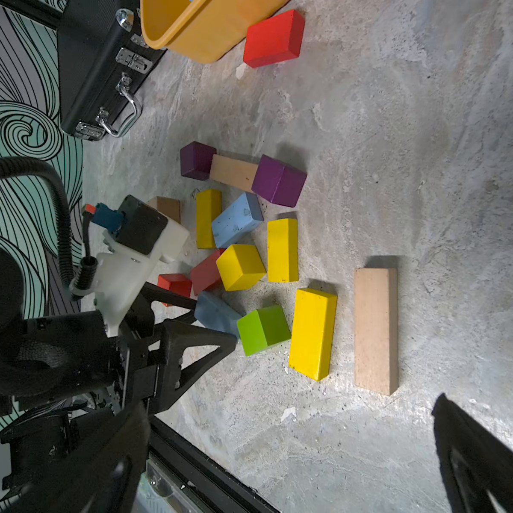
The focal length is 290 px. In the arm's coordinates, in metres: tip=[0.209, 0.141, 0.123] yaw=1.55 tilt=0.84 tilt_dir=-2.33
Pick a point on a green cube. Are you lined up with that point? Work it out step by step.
Green cube: at (263, 329)
Where the gripper would land if lowered vertically: (405, 346)
Gap right in the picture ≈ -0.102 m
Gap up in the picture ≈ 0.001 m
Picture right, in the arm's axes = (cos(yaw), sin(yaw)) = (cos(1.55), sin(1.55)) = (0.021, 1.000)
Picture up, in the arm's axes = (-sin(yaw), cos(yaw)) = (-1.000, 0.021)
Move = gap right × picture right + gap up × picture up = -0.102 × (0.021, 1.000) + 0.001 × (-1.000, 0.021) = (-0.003, -0.102) m
Target = tip + move = (0.209, 0.141) + (-0.003, -0.102) = (0.206, 0.039) m
Length of the move = √((-0.003)² + (-0.102)²) = 0.102 m
Lined up (within 0.02 m)? 0.102 ≥ 0.02, so no
